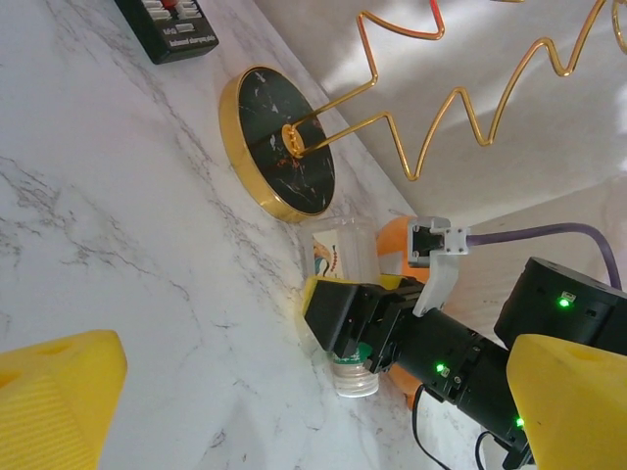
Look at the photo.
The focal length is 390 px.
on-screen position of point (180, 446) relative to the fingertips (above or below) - below
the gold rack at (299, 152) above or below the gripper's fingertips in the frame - above
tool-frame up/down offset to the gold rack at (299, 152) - 4.3 cm down
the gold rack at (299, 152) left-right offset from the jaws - 1.9 cm to the left
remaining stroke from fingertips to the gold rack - 29.5 cm
